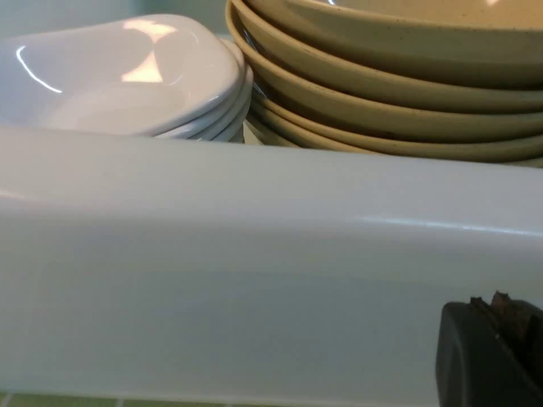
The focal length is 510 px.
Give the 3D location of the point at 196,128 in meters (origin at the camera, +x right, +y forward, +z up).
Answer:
(-0.033, 0.229, 0.033)

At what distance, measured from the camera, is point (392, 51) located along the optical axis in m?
0.215

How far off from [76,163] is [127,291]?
4.2 centimetres

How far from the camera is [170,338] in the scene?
17.6 centimetres

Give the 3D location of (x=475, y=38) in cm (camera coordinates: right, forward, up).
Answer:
(8.0, 19.9, 6.5)

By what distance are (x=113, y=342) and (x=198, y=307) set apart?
0.039 metres

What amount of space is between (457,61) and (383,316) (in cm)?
11.5

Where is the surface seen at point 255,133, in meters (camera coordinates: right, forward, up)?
(-0.009, 0.282, 0.039)

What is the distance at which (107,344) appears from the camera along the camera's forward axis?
0.182 meters

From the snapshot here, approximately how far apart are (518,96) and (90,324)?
188 millimetres

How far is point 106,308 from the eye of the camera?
0.168 metres

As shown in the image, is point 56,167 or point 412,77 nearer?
point 56,167

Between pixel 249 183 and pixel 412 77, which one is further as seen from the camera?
pixel 412 77

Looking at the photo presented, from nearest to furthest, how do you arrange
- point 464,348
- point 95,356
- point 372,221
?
point 464,348
point 372,221
point 95,356

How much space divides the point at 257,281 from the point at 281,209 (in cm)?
2.6

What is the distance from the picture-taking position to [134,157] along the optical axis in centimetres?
15.3

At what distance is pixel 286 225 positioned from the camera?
140 millimetres

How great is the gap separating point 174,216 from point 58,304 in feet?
0.188

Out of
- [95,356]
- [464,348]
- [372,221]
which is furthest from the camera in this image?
[95,356]

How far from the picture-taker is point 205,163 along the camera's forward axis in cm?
15.3

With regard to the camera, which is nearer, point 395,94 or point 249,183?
point 249,183

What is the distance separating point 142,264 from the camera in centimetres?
15.2

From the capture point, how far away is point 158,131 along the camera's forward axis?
0.725ft
